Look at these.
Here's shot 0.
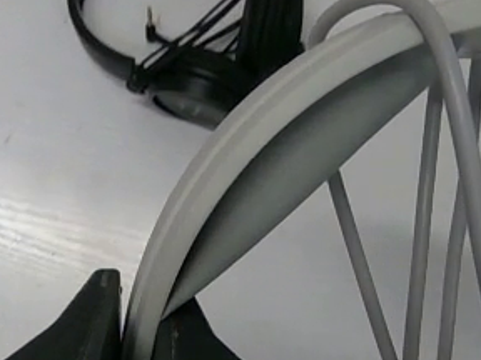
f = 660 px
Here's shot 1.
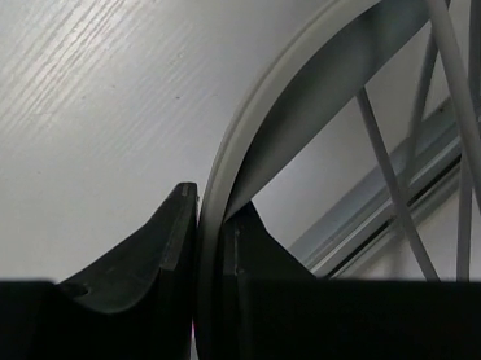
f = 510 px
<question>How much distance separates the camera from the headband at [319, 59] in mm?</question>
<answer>117</answer>
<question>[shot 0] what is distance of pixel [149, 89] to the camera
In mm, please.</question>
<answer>420</answer>
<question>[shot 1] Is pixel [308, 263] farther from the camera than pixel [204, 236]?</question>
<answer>Yes.</answer>
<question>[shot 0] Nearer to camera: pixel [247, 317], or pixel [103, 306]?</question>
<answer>pixel [103, 306]</answer>
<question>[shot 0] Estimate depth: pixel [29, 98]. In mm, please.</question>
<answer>451</answer>
